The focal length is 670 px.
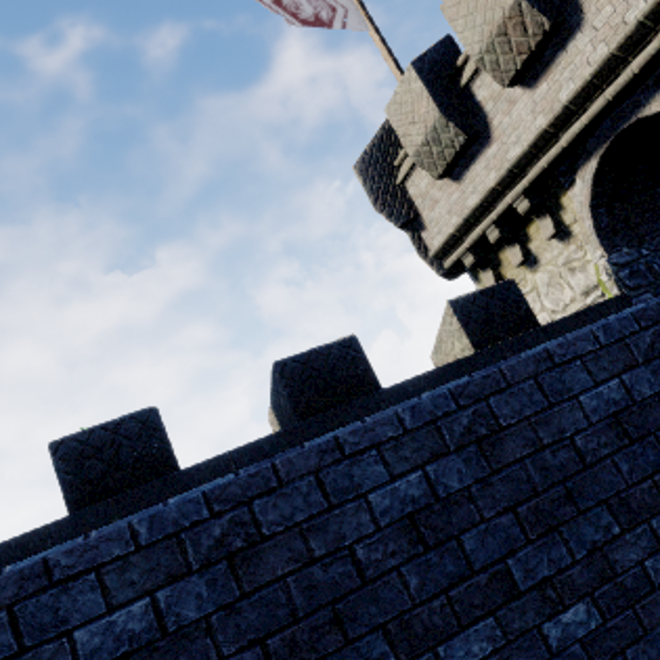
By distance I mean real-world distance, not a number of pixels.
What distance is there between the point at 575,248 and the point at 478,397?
7345 mm

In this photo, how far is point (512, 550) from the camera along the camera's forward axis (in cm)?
456

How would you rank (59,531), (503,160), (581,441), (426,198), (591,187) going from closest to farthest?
1. (581,441)
2. (59,531)
3. (591,187)
4. (503,160)
5. (426,198)

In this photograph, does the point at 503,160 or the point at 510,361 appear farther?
the point at 503,160

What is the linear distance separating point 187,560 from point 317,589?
0.80 m

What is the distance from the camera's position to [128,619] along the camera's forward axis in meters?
3.75

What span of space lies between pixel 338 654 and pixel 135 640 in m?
1.16

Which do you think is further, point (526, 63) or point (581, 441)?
point (526, 63)

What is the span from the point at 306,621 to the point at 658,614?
2.42 m

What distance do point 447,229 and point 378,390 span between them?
16.9 ft

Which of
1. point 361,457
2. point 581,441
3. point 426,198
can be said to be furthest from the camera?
point 426,198

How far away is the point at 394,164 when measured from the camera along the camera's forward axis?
14.3 meters

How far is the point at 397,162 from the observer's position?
14208 mm

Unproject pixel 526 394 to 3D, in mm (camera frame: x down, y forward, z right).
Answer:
(460, 5055, 1435)

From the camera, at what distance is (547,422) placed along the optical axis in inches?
197

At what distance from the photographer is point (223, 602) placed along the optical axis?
3923 mm

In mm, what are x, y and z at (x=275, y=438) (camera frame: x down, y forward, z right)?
(1285, 8131, -675)

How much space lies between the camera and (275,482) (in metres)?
4.26

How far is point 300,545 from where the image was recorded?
4.17m

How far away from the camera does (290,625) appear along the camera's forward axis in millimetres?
3986

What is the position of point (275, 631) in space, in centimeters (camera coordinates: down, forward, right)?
(172, 395, -32)

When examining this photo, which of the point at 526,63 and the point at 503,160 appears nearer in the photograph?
the point at 526,63

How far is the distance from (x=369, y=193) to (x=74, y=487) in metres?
9.10
